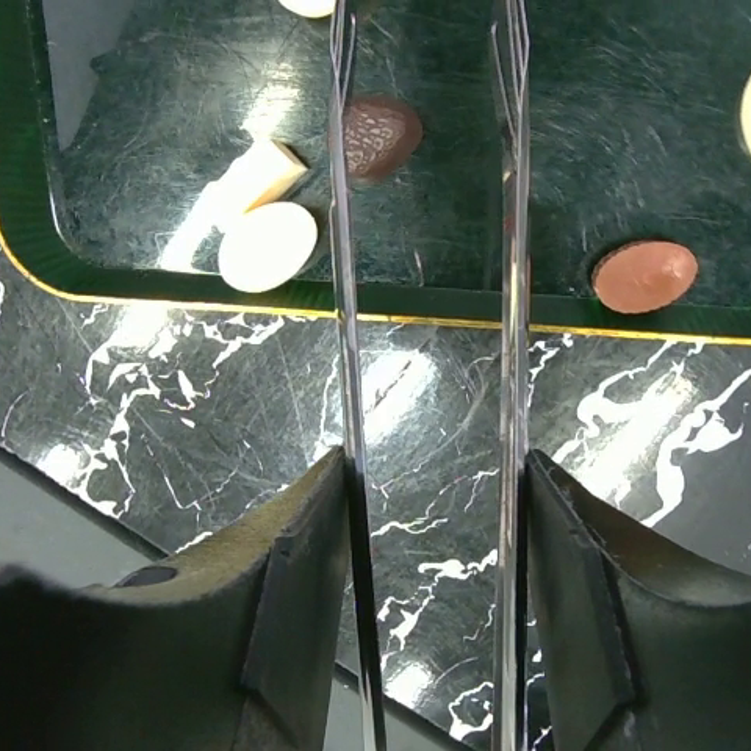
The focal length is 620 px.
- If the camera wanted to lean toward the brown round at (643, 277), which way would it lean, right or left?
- right
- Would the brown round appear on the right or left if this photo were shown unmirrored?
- right
